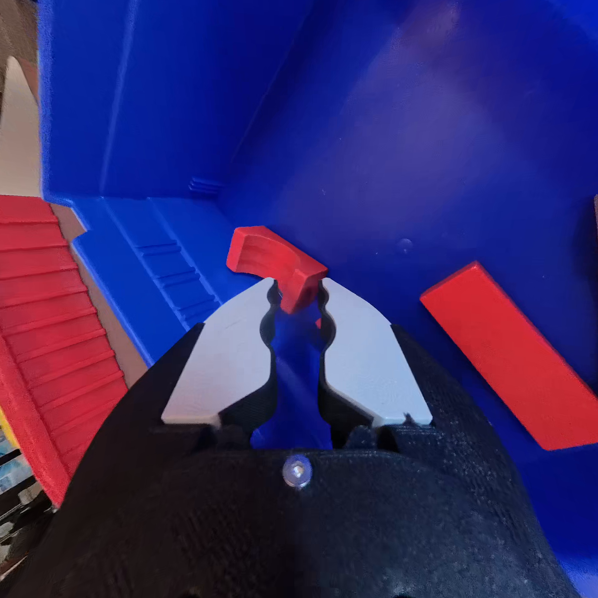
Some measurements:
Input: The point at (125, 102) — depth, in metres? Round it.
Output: 0.12
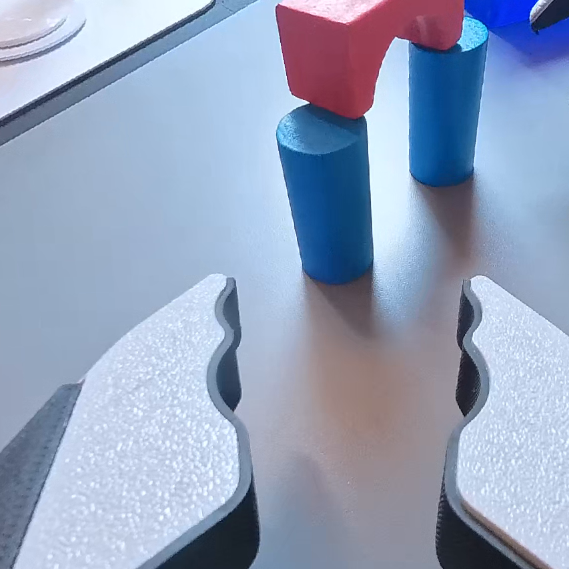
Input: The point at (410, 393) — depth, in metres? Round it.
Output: 0.18
